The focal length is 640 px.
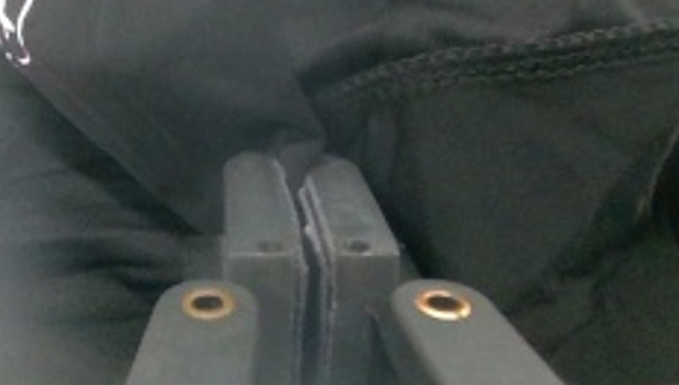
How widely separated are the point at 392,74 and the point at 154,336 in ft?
0.28

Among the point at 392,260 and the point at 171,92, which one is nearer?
the point at 392,260

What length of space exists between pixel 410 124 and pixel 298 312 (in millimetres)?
65

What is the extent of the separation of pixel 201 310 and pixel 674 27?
11.1 cm

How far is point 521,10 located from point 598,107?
0.03 m

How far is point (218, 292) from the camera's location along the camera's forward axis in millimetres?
76

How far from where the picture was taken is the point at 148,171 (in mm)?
152

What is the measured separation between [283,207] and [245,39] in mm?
53

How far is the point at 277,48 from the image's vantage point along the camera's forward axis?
0.452 ft

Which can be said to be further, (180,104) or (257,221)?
(180,104)

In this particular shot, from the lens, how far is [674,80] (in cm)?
14.4

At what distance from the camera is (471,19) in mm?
143

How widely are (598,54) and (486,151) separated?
0.03 m

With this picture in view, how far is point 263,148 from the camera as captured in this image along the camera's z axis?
144mm

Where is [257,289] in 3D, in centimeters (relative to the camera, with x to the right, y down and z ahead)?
(-1.1, 1.3, 8.4)

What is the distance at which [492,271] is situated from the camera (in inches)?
5.77

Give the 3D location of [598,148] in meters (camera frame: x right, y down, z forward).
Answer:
(0.054, -0.010, 0.148)

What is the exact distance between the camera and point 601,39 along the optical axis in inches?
5.23

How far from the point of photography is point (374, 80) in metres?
0.14

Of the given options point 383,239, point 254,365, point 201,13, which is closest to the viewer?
point 254,365

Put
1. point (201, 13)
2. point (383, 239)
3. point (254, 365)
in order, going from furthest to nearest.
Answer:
point (201, 13) > point (383, 239) > point (254, 365)

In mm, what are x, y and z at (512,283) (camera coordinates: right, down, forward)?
(37, 20, 148)

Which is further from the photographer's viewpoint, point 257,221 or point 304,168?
point 304,168
